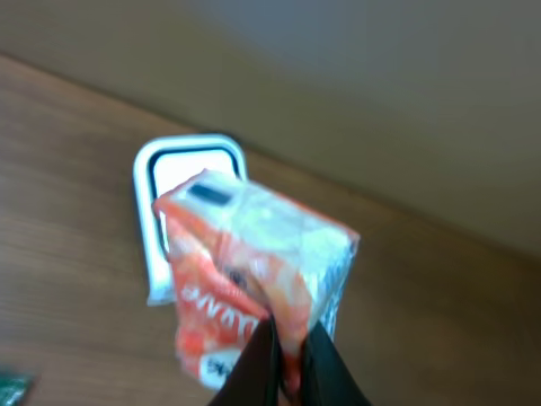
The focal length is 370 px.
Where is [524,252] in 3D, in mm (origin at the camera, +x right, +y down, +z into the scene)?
(403, 78, 553)

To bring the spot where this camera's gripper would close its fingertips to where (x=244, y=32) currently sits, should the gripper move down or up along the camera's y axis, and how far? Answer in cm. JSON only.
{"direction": "up", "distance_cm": 16.5}

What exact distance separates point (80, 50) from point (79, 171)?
10.9 centimetres

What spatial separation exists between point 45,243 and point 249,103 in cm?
21.2

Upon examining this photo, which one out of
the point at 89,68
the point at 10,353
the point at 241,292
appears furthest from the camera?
the point at 89,68

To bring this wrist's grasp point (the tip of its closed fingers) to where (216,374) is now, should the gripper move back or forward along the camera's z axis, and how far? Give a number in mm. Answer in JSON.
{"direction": "forward", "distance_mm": 23}

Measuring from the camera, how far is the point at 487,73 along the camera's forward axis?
276 millimetres

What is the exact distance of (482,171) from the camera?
38.9 cm

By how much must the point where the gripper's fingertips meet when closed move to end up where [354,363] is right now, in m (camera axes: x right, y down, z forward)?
(0.085, 0.137, 0.290)

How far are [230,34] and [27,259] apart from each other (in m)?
0.235

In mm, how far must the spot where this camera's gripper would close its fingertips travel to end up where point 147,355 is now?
252

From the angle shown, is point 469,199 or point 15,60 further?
point 469,199

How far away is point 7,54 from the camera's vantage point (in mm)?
335

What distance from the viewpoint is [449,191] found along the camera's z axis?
43.5 centimetres

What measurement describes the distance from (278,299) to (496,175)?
400 millimetres

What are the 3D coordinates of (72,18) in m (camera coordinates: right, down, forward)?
(-0.159, -0.148, 0.300)

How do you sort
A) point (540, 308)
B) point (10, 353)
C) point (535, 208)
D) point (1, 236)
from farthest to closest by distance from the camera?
point (540, 308) → point (535, 208) → point (1, 236) → point (10, 353)

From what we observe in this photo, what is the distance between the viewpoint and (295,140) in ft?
1.292

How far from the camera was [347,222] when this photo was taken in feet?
1.454

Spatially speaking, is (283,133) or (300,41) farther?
(283,133)

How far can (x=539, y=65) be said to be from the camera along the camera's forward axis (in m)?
0.261

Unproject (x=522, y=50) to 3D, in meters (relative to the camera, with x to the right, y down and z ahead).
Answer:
(0.183, -0.111, 0.253)

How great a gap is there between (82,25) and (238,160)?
168mm

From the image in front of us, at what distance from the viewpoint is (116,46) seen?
321 millimetres

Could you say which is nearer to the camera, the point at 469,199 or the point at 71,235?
the point at 71,235

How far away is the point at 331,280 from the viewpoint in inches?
3.51

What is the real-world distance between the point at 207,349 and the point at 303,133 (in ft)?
0.973
